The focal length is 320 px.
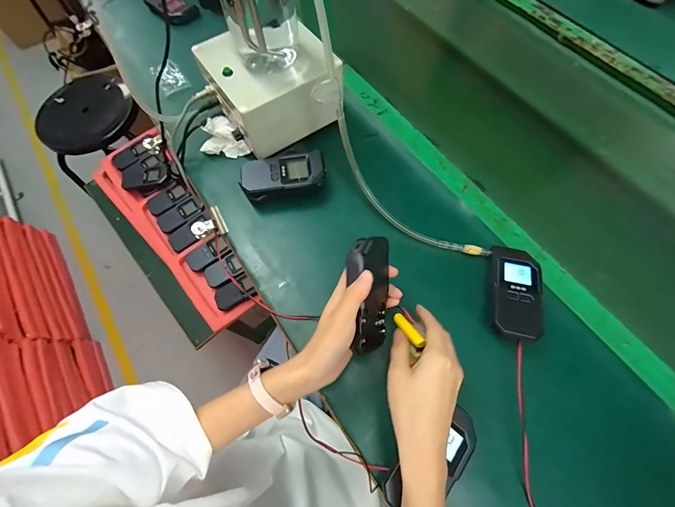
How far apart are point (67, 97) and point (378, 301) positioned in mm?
1172

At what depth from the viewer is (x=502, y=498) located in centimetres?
31.5

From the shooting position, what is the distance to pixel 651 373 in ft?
1.166

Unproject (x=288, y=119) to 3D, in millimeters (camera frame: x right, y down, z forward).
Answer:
(-70, -192, 453)

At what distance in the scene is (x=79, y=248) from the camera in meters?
1.189

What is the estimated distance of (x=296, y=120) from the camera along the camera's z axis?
46.0cm

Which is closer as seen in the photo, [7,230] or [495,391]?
[495,391]

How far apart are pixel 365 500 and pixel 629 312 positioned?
1.656 ft

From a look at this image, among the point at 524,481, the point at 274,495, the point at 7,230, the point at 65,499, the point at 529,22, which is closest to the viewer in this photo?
the point at 65,499

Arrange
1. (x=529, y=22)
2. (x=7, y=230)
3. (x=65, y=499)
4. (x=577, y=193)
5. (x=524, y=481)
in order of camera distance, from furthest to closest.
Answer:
(x=7, y=230)
(x=529, y=22)
(x=577, y=193)
(x=524, y=481)
(x=65, y=499)

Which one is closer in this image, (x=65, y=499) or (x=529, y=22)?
(x=65, y=499)

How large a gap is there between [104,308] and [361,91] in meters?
1.105

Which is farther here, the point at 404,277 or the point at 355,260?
the point at 404,277

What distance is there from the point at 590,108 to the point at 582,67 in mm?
84

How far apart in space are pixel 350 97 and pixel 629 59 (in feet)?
1.584

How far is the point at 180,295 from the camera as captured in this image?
0.702m

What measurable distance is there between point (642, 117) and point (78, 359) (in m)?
1.482

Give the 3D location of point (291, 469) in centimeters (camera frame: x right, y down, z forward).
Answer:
(-6.8, 31.7, 46.4)

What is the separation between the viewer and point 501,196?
0.636 metres

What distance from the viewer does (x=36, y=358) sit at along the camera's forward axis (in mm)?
891

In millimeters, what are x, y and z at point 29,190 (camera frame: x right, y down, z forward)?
(-1211, -246, 1240)

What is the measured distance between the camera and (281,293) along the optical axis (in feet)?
1.364

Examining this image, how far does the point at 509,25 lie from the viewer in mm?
605
